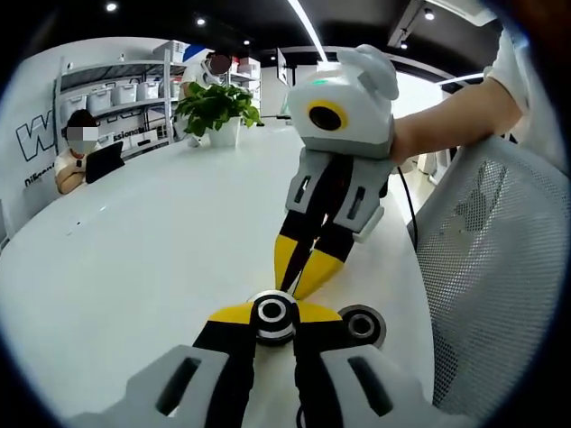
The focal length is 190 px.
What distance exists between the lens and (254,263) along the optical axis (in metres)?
0.189

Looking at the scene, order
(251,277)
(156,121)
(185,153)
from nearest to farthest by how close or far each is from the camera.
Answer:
(251,277)
(185,153)
(156,121)

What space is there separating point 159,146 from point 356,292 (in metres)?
2.843

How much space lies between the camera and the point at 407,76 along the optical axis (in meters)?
3.658

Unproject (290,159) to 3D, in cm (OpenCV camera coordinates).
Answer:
(1.3, -15.6, 53.7)

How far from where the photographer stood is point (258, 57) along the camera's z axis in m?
4.159

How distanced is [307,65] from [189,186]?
244.13 inches

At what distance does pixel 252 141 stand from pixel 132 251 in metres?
0.786

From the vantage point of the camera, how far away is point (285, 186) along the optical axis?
364 mm

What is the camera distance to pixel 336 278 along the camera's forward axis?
171mm

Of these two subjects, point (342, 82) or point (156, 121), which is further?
point (156, 121)

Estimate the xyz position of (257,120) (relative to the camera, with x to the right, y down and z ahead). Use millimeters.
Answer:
(-115, -391, 721)

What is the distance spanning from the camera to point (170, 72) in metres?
1.924

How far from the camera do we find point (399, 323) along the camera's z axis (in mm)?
122

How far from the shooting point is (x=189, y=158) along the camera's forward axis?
61.2cm

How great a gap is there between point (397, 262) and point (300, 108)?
18.6 cm

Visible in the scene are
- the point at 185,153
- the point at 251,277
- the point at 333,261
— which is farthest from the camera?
the point at 185,153

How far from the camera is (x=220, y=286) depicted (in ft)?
0.528

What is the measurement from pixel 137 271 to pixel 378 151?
10.40 inches

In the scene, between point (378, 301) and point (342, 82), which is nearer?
point (342, 82)

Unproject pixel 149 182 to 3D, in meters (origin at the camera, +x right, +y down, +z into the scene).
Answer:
(-0.362, -0.086, 0.410)

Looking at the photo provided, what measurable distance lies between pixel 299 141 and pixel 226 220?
0.683 meters

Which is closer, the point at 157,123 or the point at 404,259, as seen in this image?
the point at 404,259
